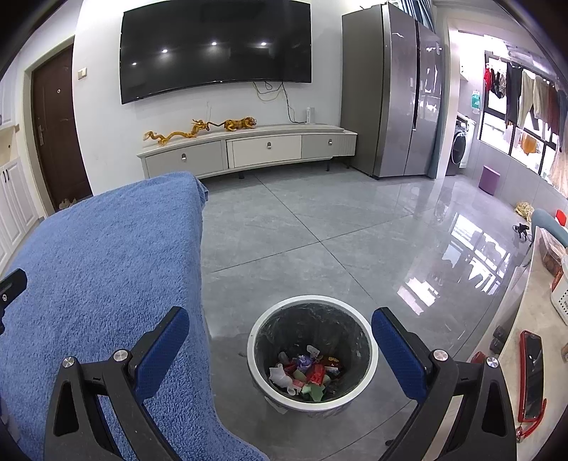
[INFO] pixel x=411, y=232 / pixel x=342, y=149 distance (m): 1.05
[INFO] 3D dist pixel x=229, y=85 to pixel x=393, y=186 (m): 1.62
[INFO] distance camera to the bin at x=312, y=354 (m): 0.49
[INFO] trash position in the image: x=307, y=372
